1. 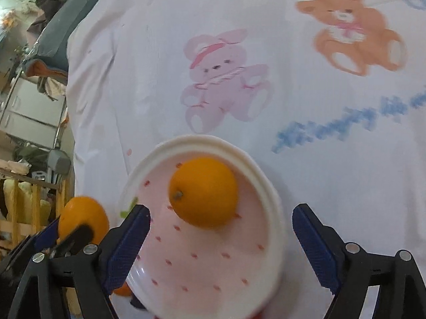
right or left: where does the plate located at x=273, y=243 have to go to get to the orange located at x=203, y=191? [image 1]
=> Left.
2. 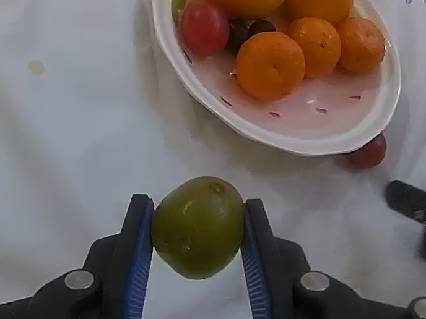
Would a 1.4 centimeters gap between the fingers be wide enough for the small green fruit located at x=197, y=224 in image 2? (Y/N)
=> N.
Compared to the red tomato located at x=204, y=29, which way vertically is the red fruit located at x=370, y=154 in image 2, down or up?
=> Down.
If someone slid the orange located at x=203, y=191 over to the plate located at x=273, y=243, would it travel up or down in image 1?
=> Down.
